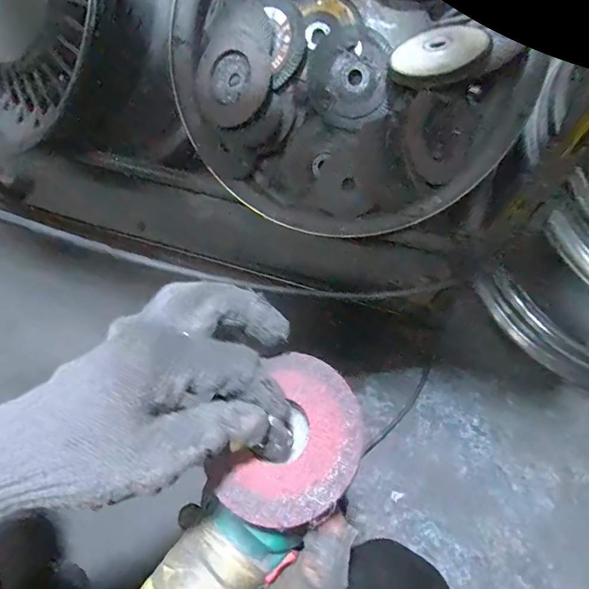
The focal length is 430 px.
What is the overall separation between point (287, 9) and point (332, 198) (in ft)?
0.628

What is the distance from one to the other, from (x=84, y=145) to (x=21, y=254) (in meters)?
0.287

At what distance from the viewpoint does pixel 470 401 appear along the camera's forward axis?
0.628m

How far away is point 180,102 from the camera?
0.471m

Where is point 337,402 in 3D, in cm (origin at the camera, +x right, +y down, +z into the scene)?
(2.5, 6.2, 24.9)

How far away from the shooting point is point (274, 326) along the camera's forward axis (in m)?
0.252

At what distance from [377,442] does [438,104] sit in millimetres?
443

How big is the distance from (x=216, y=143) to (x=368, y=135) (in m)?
0.160

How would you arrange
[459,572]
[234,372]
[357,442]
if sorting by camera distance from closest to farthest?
[234,372] → [357,442] → [459,572]

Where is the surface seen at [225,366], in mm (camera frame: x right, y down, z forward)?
(-34, 36, 215)

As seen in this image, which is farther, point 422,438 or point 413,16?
point 422,438

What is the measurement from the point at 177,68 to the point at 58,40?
135 millimetres

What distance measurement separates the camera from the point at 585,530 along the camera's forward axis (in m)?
0.563

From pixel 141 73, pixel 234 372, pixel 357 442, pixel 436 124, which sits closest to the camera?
pixel 234 372

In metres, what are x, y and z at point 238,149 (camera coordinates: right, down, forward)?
(-0.059, -0.154, 0.461)

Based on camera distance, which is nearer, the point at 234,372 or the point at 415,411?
the point at 234,372

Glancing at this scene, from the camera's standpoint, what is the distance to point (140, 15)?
455 millimetres

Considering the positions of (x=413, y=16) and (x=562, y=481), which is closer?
(x=413, y=16)

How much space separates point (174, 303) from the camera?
0.789ft

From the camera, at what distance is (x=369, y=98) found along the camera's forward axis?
1.455 ft

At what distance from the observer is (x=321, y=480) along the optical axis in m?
0.231

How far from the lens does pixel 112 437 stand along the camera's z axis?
183 millimetres

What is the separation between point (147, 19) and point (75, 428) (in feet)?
1.489
